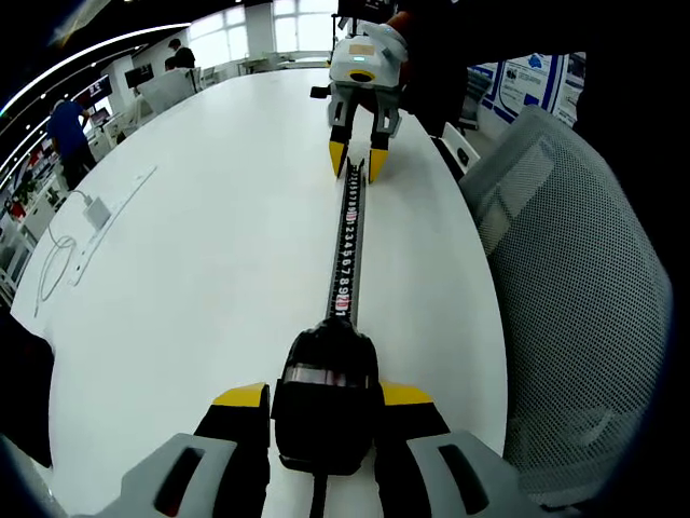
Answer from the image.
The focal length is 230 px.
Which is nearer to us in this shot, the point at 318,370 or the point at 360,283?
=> The point at 318,370
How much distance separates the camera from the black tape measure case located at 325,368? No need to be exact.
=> 9 cm
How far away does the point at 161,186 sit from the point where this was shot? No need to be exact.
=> 31 cm
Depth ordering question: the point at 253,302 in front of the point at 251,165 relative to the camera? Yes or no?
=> Yes
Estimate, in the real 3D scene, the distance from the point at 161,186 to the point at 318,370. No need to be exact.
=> 43 cm
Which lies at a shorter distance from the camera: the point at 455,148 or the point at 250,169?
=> The point at 250,169
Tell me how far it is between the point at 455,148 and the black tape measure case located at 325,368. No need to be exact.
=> 72 cm
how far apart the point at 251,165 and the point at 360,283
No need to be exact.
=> 26 cm
